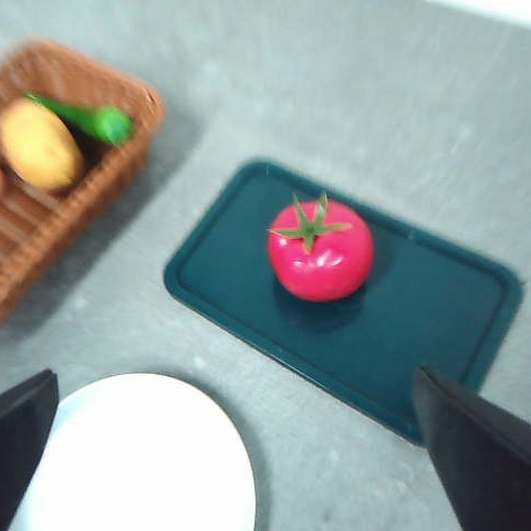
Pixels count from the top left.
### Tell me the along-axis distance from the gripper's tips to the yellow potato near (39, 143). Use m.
0.350 m

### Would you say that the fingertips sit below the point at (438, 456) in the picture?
No

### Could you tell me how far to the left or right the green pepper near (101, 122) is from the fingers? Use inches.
Left by 4.6 in

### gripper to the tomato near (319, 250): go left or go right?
Right

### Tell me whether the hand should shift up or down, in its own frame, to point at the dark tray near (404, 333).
Down

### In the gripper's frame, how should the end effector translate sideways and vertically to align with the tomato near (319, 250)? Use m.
Right by 0.060 m, then down by 0.050 m

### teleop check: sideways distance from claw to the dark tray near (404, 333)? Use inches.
Right by 5.2 in

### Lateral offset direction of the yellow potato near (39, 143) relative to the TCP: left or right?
Left

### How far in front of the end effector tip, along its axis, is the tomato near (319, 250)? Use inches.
9.3 in

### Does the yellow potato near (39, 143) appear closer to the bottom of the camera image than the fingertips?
No

